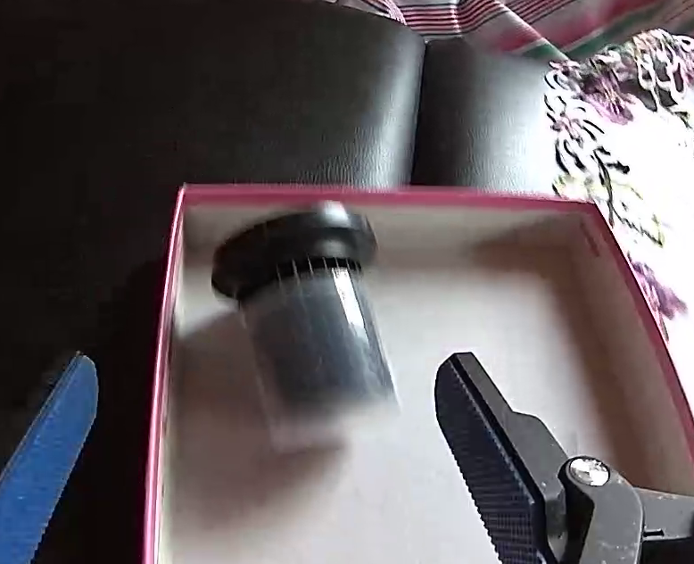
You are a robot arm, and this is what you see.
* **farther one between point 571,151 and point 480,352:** point 571,151
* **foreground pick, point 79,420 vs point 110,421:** point 79,420
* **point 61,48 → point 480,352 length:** 31cm
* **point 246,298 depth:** 16cm
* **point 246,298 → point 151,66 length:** 21cm
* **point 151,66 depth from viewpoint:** 30cm
